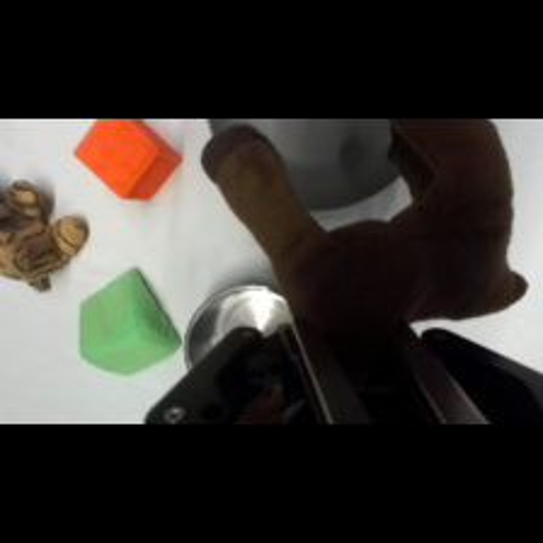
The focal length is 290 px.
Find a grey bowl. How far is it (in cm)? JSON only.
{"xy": [321, 158], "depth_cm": 27.6}
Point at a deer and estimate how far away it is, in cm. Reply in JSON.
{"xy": [376, 255], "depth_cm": 10.9}
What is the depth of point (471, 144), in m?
0.111
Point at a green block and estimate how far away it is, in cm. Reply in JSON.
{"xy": [127, 328], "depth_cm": 27.8}
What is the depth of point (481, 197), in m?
0.109
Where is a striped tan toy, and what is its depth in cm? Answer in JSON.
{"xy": [37, 233], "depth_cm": 29.1}
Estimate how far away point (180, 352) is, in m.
0.334
